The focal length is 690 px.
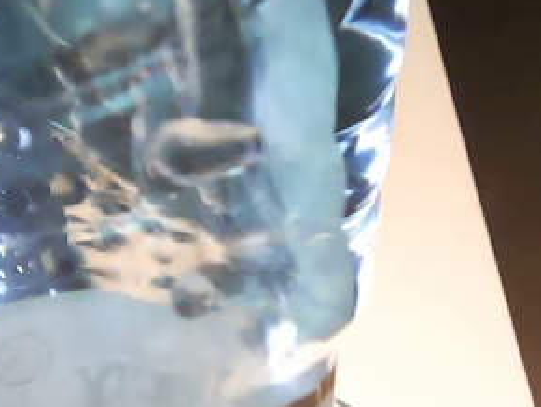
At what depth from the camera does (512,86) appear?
0.22 meters

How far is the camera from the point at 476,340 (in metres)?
0.26

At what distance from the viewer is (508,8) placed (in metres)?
0.21

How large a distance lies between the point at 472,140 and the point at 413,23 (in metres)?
0.05

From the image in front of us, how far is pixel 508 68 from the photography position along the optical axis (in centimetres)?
21.8

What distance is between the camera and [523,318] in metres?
0.24

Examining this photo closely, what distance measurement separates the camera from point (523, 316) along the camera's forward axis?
0.783 ft

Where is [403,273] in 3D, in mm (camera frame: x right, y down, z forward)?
(54, 29, 286)

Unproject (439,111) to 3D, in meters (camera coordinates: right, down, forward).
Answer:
(0.057, -0.031, 0.249)

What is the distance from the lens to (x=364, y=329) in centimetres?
31.9

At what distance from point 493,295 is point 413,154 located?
58mm

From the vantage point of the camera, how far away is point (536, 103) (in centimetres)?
21.3

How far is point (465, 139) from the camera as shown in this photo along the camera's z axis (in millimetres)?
239

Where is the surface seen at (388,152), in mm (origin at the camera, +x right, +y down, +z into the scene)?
(45, -19, 275)

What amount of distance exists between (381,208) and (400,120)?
0.04 m
